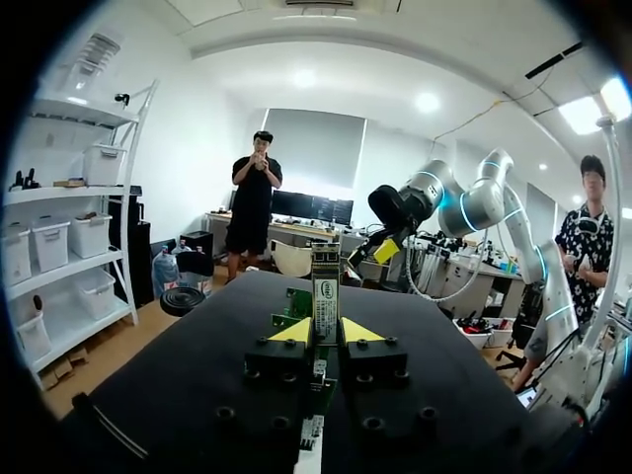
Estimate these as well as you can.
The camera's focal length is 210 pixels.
Query: what is distance between the green boards located at [293, 299] and pixel [291, 200]
[m]
Result: 2.78
Query: Judging by depth only, is the slim metal module located at [325, 293] nearer to the viewer than the green boards located at [293, 299]?
Result: yes
Query: Which object, pixel [283, 210] or pixel [400, 198], has more distance to the camera?
Result: pixel [283, 210]
Query: Pixel [291, 200] — depth? [m]
Result: 2.93
Query: I want to know how far pixel [459, 96] is from the camera. [m]
Result: 1.53
Query: 4 m — is pixel [327, 111] closer than that to the camera?
Result: yes
